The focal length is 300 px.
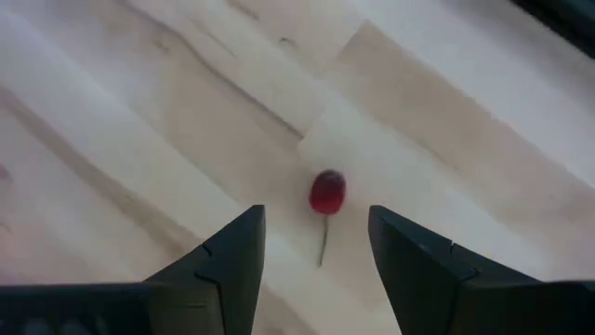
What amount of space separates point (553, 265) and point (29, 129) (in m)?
0.333

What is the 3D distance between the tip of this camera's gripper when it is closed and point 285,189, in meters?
0.075

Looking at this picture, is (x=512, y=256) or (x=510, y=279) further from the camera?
(x=512, y=256)

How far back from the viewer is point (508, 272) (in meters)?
0.062

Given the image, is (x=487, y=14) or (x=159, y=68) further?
(x=159, y=68)

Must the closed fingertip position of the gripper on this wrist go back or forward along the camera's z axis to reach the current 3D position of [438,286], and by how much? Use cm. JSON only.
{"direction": "back", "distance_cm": 4.3}

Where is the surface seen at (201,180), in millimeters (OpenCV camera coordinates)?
(-59, 8, 188)

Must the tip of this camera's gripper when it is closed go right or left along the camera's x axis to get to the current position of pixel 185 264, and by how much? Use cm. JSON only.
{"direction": "left", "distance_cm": 3.4}

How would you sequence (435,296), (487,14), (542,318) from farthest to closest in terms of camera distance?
(487,14) → (435,296) → (542,318)

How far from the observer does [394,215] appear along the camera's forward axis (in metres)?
0.097

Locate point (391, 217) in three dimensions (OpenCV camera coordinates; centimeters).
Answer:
(3.0, 1.6, 9.5)

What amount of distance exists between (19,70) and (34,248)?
0.122m

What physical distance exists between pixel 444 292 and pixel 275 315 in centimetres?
14.4

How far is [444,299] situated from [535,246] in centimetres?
14.2

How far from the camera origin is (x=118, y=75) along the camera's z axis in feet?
0.637

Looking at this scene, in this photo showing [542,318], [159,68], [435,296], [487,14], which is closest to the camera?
[542,318]

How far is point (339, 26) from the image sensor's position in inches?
6.88

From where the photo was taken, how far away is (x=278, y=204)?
182 millimetres

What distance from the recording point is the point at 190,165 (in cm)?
18.9

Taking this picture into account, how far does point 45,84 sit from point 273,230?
182 mm

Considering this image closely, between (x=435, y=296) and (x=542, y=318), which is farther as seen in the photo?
(x=435, y=296)

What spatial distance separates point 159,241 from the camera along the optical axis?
193 millimetres

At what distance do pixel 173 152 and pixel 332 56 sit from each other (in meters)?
0.113

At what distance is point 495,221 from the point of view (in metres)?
0.167

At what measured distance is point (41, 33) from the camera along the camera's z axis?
7.90 inches

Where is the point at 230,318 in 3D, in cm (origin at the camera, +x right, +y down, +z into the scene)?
(-1.4, 3.3, 6.5)

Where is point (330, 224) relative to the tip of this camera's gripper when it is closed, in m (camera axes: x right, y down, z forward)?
(0.009, 0.015, 0.069)
